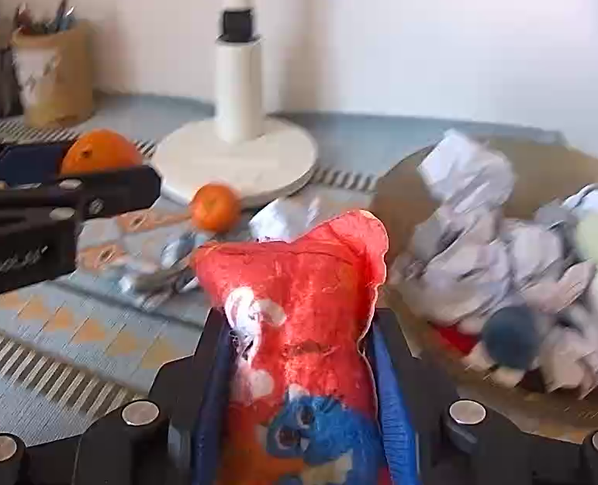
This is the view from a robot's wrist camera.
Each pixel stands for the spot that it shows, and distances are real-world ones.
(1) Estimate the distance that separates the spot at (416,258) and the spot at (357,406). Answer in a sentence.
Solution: The distance separating the spot at (416,258) and the spot at (357,406) is roughly 188 mm.
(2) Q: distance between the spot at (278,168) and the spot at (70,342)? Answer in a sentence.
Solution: Taking depth into account, the spot at (278,168) and the spot at (70,342) are 237 mm apart.
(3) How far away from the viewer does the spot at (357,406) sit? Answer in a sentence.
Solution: The distance from the camera to the spot at (357,406) is 97 mm.
